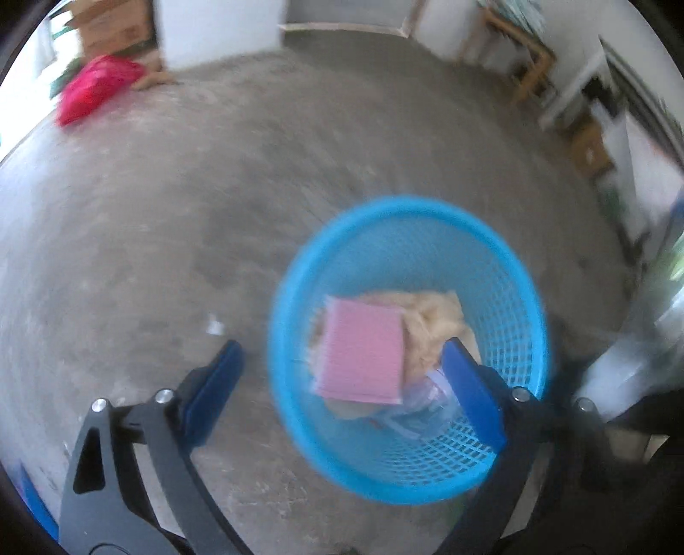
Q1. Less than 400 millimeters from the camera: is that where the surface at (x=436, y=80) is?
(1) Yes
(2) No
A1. 2

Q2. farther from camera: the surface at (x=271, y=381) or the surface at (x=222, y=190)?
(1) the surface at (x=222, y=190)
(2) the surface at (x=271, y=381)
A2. 1

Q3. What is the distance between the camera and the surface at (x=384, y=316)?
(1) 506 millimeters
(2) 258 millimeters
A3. 2

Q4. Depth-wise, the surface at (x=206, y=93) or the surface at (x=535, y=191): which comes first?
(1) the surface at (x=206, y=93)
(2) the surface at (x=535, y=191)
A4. 1

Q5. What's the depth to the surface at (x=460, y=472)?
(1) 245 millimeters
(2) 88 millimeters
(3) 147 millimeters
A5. 3

